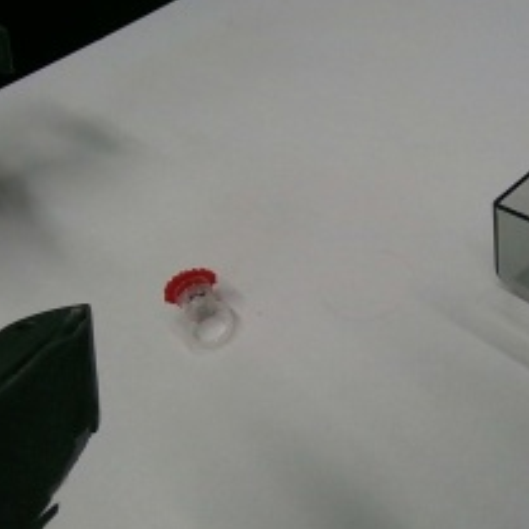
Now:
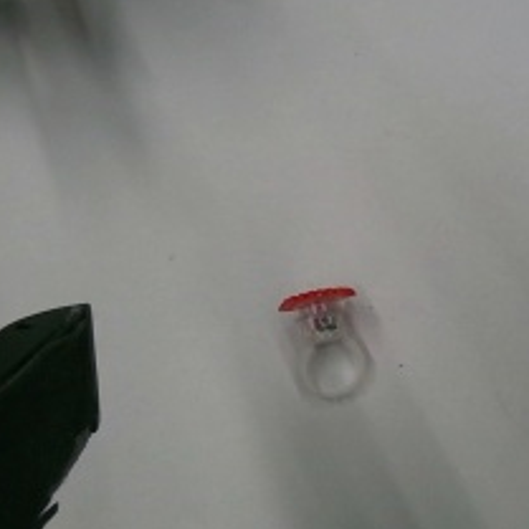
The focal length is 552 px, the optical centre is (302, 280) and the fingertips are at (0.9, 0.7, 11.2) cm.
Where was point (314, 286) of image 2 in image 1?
[183, 270]
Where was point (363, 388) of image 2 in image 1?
[235, 334]
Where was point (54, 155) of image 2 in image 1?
out of view
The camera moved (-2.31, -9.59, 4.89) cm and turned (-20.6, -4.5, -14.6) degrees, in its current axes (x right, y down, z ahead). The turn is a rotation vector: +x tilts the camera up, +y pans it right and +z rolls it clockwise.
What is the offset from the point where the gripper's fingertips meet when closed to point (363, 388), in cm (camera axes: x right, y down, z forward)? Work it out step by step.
Match in image 1: (235, 334)
Lens distortion: small
With the camera's turn undone = (235, 334) rotated by (20.6, 4.5, 14.6) degrees = (291, 120)
Parallax in y = 120 − 388 = -268 px
Pixels from centre = 120 − 280 = -160 px
Depth = (focal length × move down − pixels from centre × move ahead) / parallax = (552 × (-9.59) − (-160) × 4.89) / (-268) = (-5293.68 − (-782.4)) / (-268) = -4511.28 / (-268) = 16.8 cm
Right of the camera = (x − centre x) × depth / focal length = (363 − 302) × 16.8 / 552 = 1.9 cm
Down from the camera = (y − centre y) × depth / focal length = (388 − 280) × 16.8 / 552 = 3.3 cm
Offset = (right, down, depth) − fingertips = (1.9, 3.3, 16.8) − (0.9, 0.7, 11.2) = (1.0, 2.6, 5.6) cm
Between the fingers? no
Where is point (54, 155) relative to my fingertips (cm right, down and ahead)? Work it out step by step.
Match in image 1: out of view, so can't triangulate
Depth by eye ≈ 23.8 cm
Right of the camera = (x − centre x) × depth / focal length = (54 − 302) × 23.8 / 552 = -10.7 cm
Down from the camera = (y − centre y) × depth / focal length = (155 − 280) × 23.8 / 552 = -5.4 cm
Offset = (right, down, depth) − fingertips = (-10.7, -5.4, 23.8) − (0.9, 0.7, 11.2) = (-11.6, -6.1, 12.6) cm
Between the fingers? no
